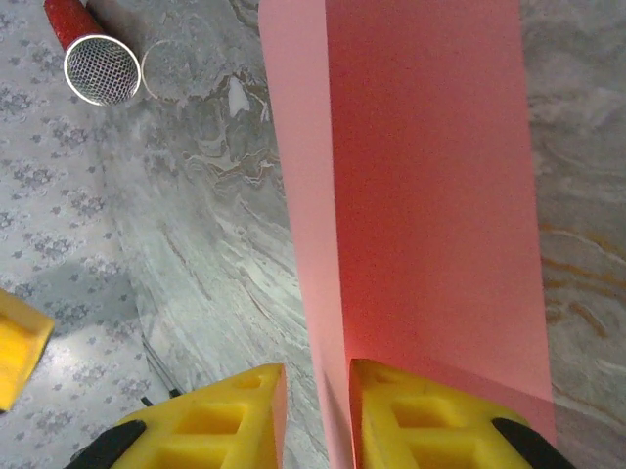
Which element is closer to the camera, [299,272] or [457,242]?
[457,242]

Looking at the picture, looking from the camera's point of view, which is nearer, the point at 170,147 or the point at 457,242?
the point at 457,242

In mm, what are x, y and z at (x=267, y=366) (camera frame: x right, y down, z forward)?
(-11, 30, 87)

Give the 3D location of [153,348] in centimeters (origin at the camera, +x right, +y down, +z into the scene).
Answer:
(-26.4, 18.6, 62.2)

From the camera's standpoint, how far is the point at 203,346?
344 mm

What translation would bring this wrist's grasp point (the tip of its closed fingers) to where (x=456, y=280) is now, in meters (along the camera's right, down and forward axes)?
(0.036, -0.024, 0.005)

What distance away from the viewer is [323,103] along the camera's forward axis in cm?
12.5

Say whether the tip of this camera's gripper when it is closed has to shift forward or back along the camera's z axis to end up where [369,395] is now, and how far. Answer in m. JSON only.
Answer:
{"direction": "back", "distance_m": 0.021}

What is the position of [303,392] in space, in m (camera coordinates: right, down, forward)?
(-0.006, 0.082, 0.198)

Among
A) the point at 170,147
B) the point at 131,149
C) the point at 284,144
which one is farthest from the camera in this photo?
the point at 131,149

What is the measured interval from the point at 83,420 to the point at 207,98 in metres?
0.689

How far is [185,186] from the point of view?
0.279 meters

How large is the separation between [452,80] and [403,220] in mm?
38

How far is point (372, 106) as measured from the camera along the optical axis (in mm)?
107

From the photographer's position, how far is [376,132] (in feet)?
0.355

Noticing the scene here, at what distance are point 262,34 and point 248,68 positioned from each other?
0.019m

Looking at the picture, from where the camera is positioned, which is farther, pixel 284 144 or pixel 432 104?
pixel 284 144

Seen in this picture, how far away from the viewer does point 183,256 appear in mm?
329

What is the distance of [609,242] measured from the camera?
0.073 meters

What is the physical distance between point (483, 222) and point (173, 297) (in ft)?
1.211

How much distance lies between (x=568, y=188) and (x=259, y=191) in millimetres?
135

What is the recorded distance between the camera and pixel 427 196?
0.326 ft

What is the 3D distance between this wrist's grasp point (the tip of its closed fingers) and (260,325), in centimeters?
13.6

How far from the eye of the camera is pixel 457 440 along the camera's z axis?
5.8 centimetres

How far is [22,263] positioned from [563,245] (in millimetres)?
723

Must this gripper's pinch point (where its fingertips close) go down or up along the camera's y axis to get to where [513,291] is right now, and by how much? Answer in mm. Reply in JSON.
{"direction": "up", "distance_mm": 22}

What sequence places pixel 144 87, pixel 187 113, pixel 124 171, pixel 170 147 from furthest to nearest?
1. pixel 124 171
2. pixel 144 87
3. pixel 170 147
4. pixel 187 113
